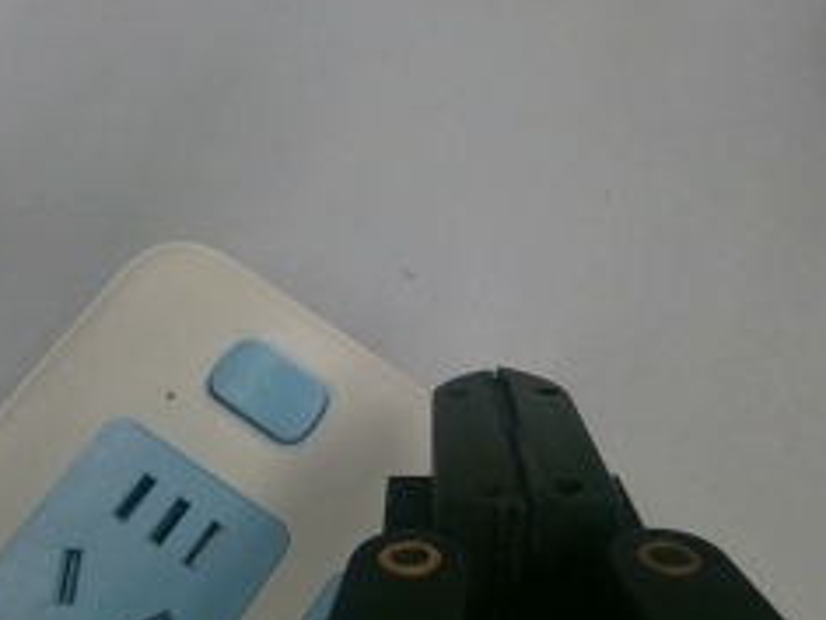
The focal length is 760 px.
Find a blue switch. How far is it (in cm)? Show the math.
Position in the image: (260, 383)
Endpoints: (221, 358), (317, 423)
Size in pixels = sqrt((317 - 221)^2 + (423 - 358)^2) = 116 px
True size ≈ 1.9 cm
Distance = focal length * true size / size in pixels = 760 * 1.9 / 116 = 12.4 cm
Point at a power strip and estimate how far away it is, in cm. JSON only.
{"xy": [141, 520], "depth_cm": 11.6}
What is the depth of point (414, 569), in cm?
6.9
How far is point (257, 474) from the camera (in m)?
0.121
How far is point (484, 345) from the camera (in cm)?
16.4
